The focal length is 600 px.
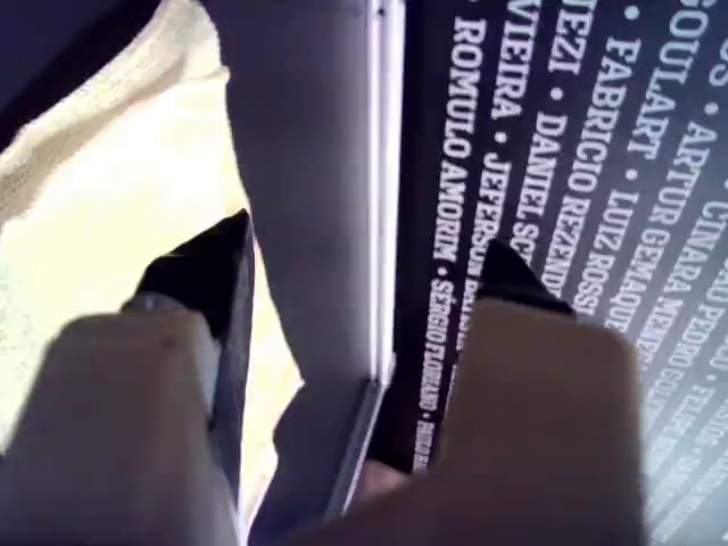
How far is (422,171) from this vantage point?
2.144 feet

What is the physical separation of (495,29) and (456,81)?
6.0 centimetres

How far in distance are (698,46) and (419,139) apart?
10.10 inches

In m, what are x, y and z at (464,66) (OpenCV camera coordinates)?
(0.117, -0.199, 0.552)

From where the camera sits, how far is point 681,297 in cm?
67.4

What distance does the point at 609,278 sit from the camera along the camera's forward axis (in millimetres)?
685

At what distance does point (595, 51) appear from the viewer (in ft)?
1.67

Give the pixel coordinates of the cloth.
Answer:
[104,228]

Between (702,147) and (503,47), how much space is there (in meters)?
0.20

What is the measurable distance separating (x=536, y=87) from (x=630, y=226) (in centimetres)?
19.1

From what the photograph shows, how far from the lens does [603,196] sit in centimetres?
60.9

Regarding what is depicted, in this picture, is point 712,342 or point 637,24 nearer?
point 637,24

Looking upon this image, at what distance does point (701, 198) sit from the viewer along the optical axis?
0.58 metres

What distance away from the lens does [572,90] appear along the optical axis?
0.54 metres

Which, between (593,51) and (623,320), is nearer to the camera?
(593,51)

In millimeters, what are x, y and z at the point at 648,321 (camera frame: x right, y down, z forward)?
(372, 47, 715)

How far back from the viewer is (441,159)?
0.64 metres
